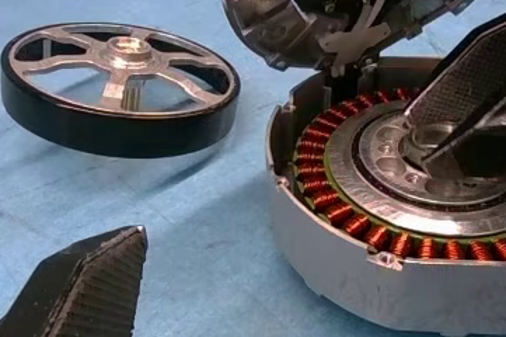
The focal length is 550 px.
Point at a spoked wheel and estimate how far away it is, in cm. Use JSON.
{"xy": [117, 113], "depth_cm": 16.7}
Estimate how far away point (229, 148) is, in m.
0.199
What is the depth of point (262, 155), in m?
0.196
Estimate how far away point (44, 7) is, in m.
0.287
